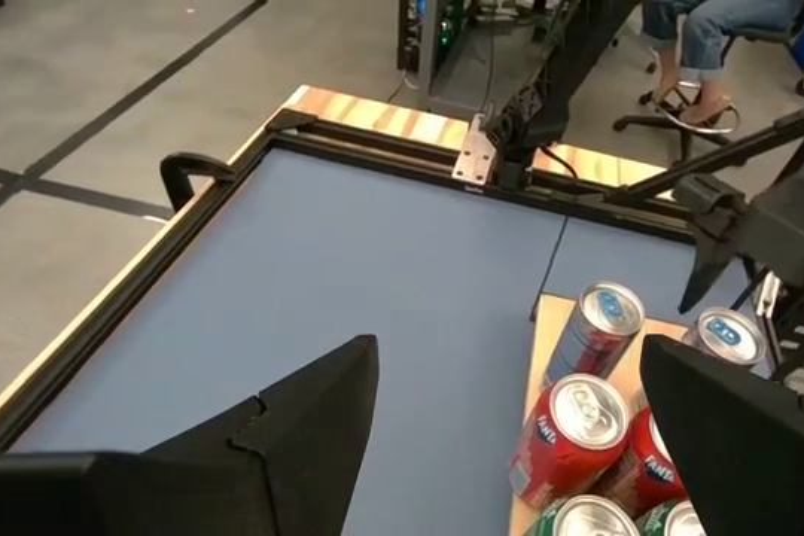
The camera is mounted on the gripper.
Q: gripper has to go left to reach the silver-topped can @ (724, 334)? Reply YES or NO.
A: NO
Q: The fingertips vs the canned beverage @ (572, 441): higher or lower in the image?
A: higher
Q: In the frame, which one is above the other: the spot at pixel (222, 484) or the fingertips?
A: the fingertips
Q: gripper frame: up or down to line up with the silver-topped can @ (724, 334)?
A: down
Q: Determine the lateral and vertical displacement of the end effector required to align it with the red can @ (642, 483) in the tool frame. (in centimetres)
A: right: 10.9 centimetres; down: 18.9 centimetres
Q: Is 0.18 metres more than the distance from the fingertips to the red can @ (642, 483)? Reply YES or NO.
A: NO
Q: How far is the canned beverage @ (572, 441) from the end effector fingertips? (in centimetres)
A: about 23.0 centimetres
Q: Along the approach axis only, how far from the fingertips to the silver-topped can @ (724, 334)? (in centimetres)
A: about 24.0 centimetres
